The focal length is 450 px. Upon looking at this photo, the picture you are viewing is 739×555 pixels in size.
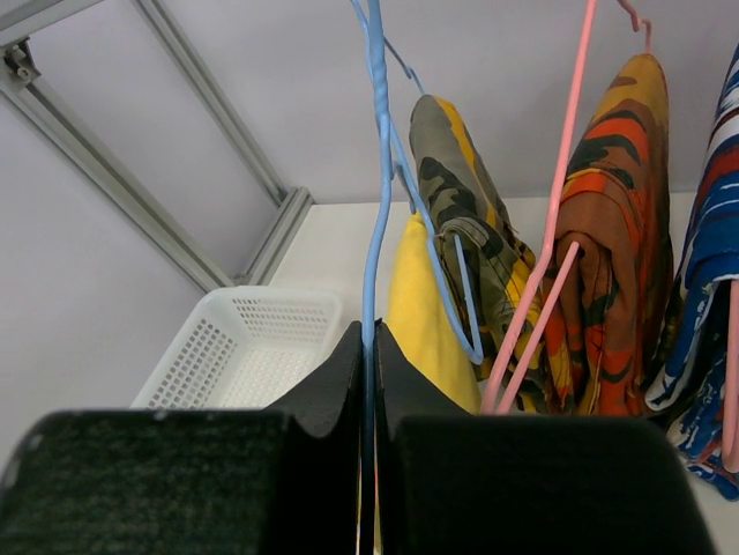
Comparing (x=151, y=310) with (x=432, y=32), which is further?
(x=151, y=310)

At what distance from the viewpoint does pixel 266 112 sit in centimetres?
78.8

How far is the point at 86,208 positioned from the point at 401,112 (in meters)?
0.47

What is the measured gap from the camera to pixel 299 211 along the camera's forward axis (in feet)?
2.99

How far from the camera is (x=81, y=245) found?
2.041ft

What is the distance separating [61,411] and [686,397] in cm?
72.5

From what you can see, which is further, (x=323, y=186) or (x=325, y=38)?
(x=323, y=186)

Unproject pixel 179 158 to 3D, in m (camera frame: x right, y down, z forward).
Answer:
(-0.325, -0.202, 0.749)

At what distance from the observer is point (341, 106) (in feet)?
2.36

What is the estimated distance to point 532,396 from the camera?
0.43 meters

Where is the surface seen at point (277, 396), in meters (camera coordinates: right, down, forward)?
(-0.138, 0.165, 0.644)

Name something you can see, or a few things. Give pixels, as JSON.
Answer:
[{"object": "blue hanger", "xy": [386, 174]}]

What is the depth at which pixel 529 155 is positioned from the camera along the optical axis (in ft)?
2.21

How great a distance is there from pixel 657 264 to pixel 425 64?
421 mm

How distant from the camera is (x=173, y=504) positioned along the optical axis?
31 mm

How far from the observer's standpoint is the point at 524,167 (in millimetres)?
691

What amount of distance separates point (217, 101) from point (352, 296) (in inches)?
16.58

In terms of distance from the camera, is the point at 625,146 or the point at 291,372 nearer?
the point at 625,146
